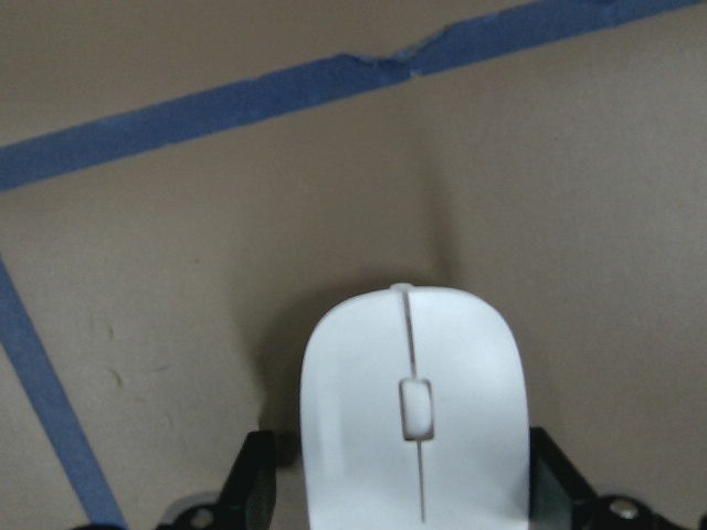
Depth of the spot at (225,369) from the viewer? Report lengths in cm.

Approximately 14.4 centimetres.

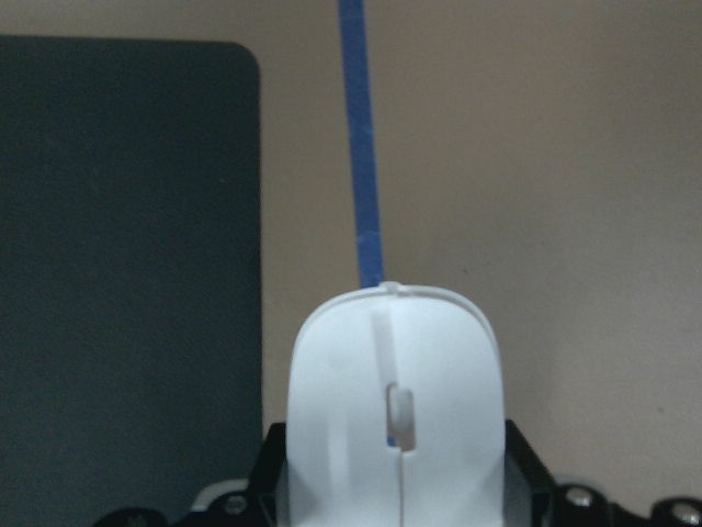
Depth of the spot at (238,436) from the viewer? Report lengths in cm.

Approximately 21.4 centimetres.

